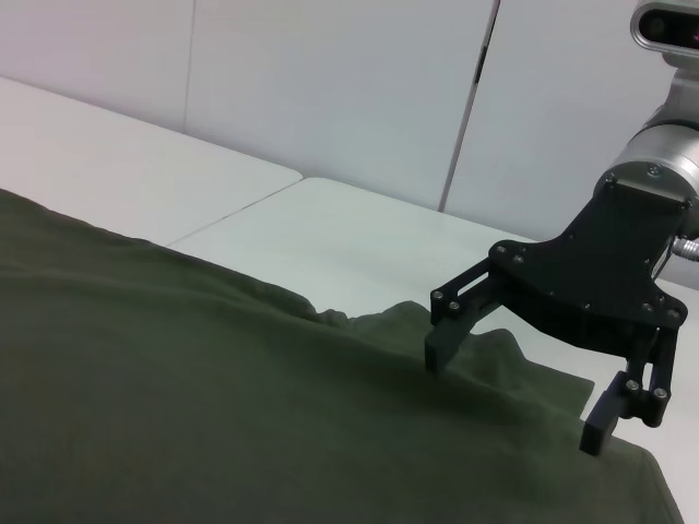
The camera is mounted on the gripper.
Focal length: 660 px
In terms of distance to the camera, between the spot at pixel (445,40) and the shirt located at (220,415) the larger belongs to the spot at pixel (445,40).
